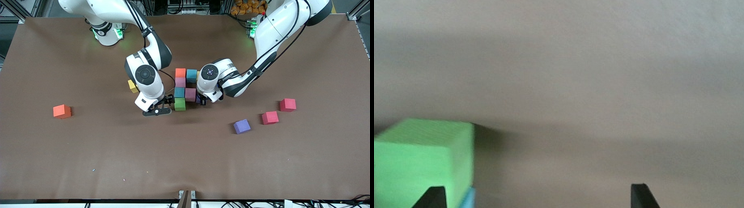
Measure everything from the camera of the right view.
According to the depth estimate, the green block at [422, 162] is 8.9in from the camera.
